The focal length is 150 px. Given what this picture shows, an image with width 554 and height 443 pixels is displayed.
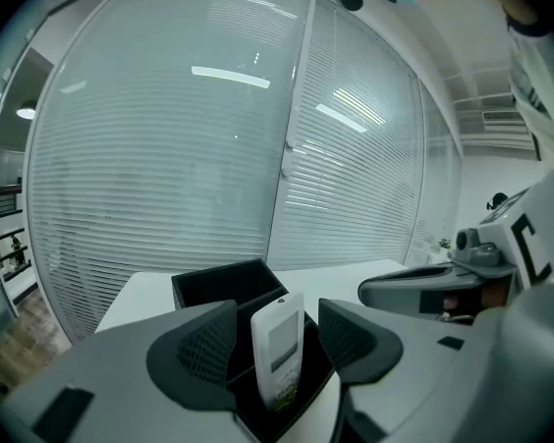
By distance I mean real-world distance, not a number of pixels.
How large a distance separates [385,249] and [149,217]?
1.134 m

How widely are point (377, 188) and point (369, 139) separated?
0.235 meters

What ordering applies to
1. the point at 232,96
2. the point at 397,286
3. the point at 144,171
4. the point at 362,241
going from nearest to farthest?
the point at 397,286
the point at 144,171
the point at 232,96
the point at 362,241

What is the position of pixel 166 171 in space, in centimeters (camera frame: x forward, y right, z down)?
(36.1, -31.9, -14.8)

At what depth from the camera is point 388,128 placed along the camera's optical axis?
61.4cm

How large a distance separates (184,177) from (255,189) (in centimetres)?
22.0

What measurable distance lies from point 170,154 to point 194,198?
0.151 m

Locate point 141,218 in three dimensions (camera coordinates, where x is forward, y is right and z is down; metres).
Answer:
(0.356, -0.407, -0.012)

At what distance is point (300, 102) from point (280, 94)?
0.240 feet

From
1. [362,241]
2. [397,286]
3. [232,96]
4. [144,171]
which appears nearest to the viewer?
[397,286]

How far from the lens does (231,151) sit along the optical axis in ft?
1.365

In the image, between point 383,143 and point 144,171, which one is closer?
point 144,171

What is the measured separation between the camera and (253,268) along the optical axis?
0.745 feet

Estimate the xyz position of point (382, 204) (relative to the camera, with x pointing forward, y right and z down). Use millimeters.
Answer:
(686, 555, -91)

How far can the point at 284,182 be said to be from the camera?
18.94 inches

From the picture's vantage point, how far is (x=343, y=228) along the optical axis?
0.617m

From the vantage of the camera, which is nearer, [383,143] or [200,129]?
[200,129]

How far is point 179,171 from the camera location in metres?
0.374

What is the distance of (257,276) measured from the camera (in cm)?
23.3

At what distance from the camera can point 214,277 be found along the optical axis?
200 mm

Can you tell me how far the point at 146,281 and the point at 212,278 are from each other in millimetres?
319

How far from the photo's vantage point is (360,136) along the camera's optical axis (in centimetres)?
56.0
